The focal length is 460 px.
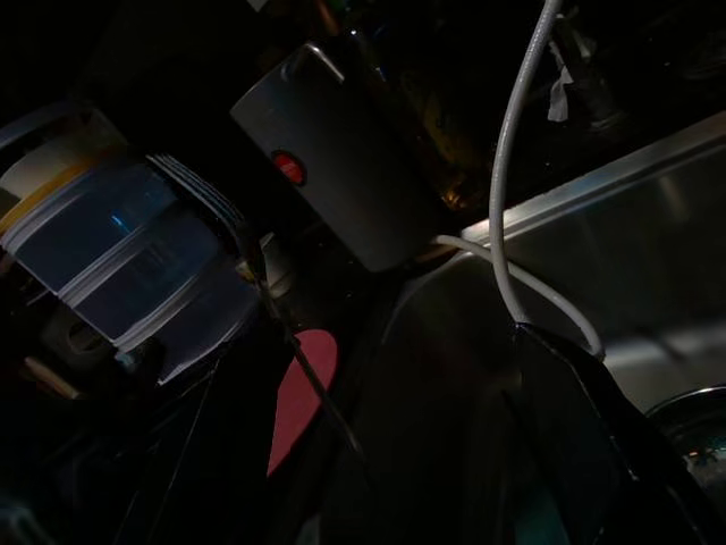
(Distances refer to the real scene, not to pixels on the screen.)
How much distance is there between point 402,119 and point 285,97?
12.0 centimetres

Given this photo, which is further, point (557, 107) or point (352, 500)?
point (557, 107)

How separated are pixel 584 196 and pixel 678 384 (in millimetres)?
197

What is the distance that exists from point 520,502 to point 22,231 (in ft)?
2.21

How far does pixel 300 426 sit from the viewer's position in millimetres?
357

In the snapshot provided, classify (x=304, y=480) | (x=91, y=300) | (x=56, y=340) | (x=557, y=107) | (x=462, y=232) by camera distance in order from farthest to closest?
1. (x=56, y=340)
2. (x=91, y=300)
3. (x=462, y=232)
4. (x=557, y=107)
5. (x=304, y=480)

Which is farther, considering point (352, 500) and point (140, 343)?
point (140, 343)

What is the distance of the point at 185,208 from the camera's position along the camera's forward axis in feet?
2.29

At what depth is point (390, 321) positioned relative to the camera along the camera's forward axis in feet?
1.60

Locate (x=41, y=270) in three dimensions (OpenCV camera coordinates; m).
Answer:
(-0.438, 0.002, 0.615)

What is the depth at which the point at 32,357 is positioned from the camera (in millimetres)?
795

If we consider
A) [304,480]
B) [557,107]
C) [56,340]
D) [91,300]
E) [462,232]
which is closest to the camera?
[304,480]

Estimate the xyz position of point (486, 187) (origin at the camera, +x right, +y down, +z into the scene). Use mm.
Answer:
(135, -89, 498)

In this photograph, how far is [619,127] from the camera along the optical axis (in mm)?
413

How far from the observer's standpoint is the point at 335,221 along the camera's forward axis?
0.50 meters

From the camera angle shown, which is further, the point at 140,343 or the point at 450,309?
the point at 140,343

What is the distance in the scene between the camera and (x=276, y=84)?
42.2 cm

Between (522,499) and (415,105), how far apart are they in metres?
0.40

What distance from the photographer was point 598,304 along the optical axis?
45.3 centimetres

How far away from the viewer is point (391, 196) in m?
0.48

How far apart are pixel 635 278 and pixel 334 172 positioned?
308mm

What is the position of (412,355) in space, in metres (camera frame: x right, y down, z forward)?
(0.051, 0.091, 0.477)

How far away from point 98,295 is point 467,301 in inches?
19.85
